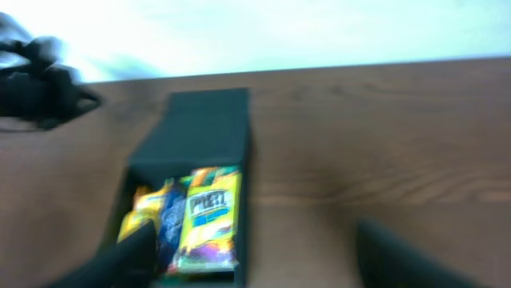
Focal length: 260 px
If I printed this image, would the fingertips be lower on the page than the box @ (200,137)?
yes

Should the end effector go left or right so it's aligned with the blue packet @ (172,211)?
left

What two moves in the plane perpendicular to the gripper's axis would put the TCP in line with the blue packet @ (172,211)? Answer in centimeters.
left 12.5 centimeters, down 19.0 centimeters

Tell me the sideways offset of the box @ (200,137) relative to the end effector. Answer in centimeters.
left 10.2 centimeters

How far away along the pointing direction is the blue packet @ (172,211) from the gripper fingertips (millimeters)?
245 millimeters

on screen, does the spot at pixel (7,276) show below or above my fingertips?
below

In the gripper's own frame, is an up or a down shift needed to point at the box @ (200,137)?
down

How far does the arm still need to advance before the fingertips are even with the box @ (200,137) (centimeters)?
37.2 centimeters

